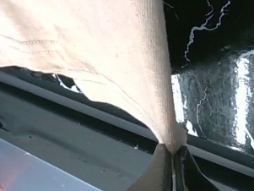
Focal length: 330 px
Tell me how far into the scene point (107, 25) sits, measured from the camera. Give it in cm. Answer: 17.3
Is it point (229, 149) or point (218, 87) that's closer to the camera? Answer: point (218, 87)
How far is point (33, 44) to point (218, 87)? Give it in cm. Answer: 13.2
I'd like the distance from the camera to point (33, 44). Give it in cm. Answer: 23.5
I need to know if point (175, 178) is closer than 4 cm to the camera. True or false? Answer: false
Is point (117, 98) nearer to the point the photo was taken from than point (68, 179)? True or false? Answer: true
